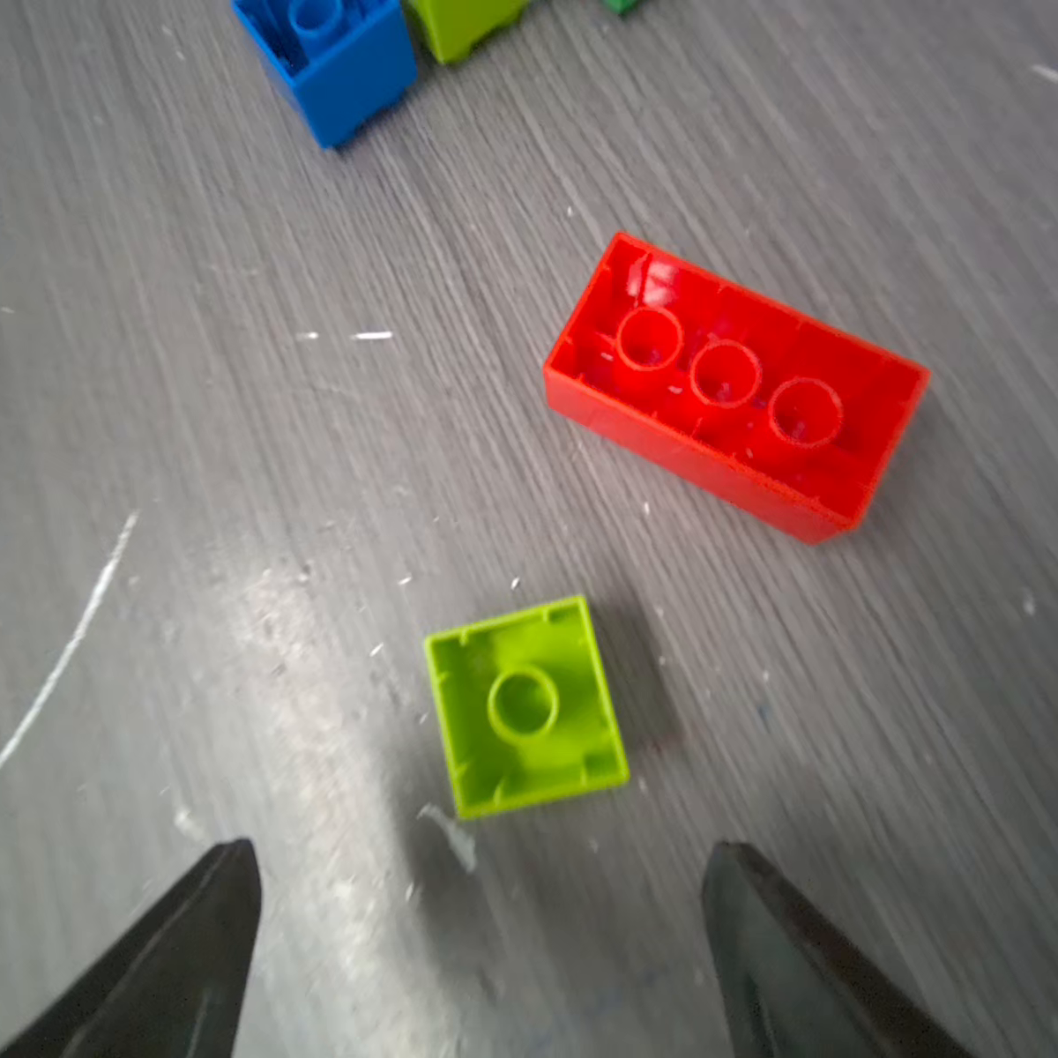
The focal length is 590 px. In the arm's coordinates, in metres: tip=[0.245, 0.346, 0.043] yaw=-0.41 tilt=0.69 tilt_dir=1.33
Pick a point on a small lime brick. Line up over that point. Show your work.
Small lime brick: at (525, 707)
Going straight down, the gripper lands at: (522, 822)
Gap right in the image ≈ 0.003 m
Gap up in the image ≈ 0.023 m
Image right, in the arm's axes = (cos(yaw), sin(yaw)) = (cos(-0.41), sin(-0.41)) = (0.917, -0.399)
Image up, in the arm's axes = (-sin(yaw), cos(yaw)) = (0.399, 0.917)
Move = gap right × image right + gap up × image up = 0.003 × (0.917, -0.399) + 0.023 × (0.399, 0.917) = (0.012, 0.020) m
New position = tip + move = (0.245, 0.346) + (0.012, 0.020) = (0.257, 0.366) m
Length of the move = √(0.012² + 0.020²) = 0.023 m
Already lined up (within 0.02 m)? 0.023 ≥ 0.02, so no
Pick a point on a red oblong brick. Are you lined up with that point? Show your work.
Red oblong brick: at (733, 394)
Going straight down, the gripper lands at: (522, 822)
Gap right in the image ≈ 0.047 m
Gap up in the image ≈ 0.083 m
Image right, in the arm's axes = (cos(yaw), sin(yaw)) = (cos(-0.41), sin(-0.41)) = (0.917, -0.399)
Image up, in the arm's axes = (-sin(yaw), cos(yaw)) = (0.399, 0.917)
Move = gap right × image right + gap up × image up = 0.047 × (0.917, -0.399) + 0.083 × (0.399, 0.917) = (0.076, 0.057) m
New position = tip + move = (0.245, 0.346) + (0.076, 0.057) = (0.321, 0.403) m
Length of the move = √(0.076² + 0.057²) = 0.095 m
Lined up (within 0.02 m)? 0.095 ≥ 0.02, so no
